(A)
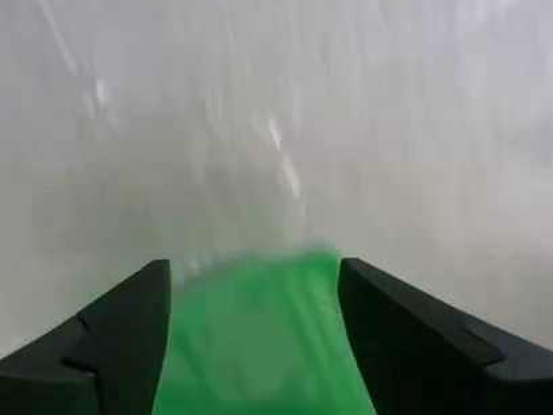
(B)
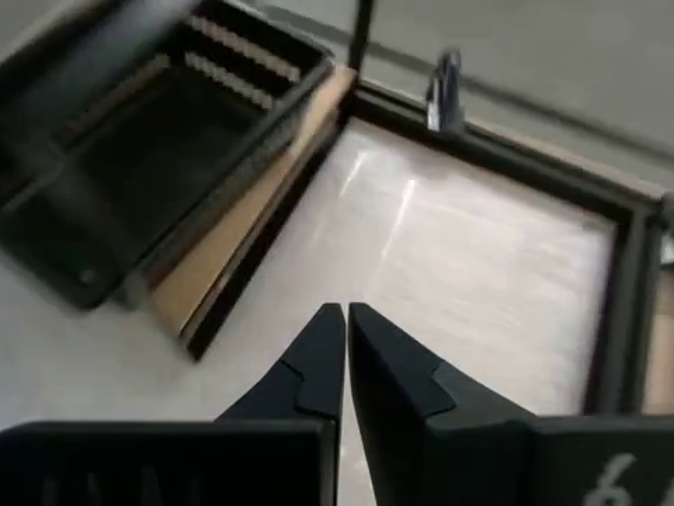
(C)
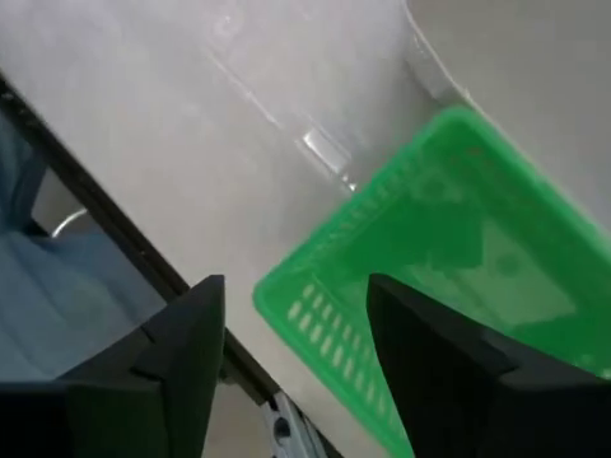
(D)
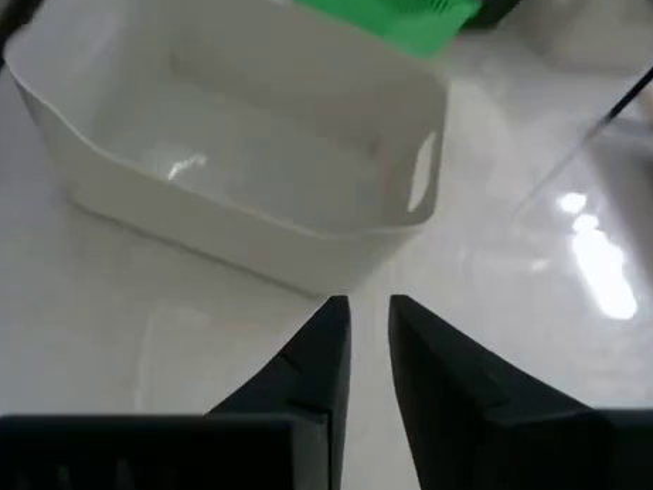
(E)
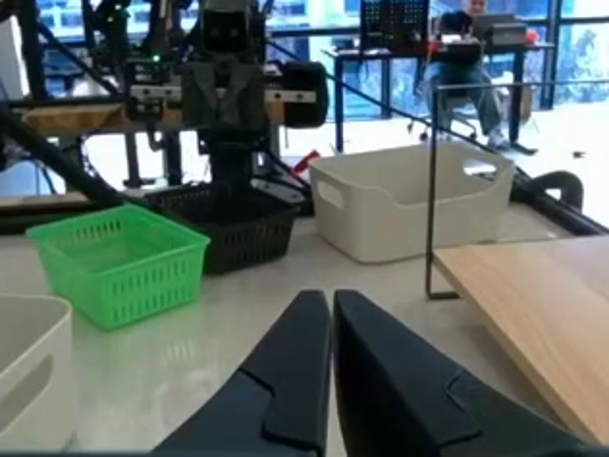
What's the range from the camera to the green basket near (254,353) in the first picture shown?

0.20 meters

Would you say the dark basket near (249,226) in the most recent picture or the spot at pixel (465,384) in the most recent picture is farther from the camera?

the dark basket near (249,226) in the most recent picture

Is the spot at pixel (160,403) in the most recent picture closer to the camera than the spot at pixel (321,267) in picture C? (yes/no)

no

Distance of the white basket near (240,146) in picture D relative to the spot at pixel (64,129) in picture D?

0.13 meters

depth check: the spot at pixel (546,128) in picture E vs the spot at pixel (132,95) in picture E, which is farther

the spot at pixel (546,128) in picture E

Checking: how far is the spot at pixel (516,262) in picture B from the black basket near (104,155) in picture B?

0.27 meters

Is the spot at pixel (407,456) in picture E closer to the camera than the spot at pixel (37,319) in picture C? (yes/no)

yes

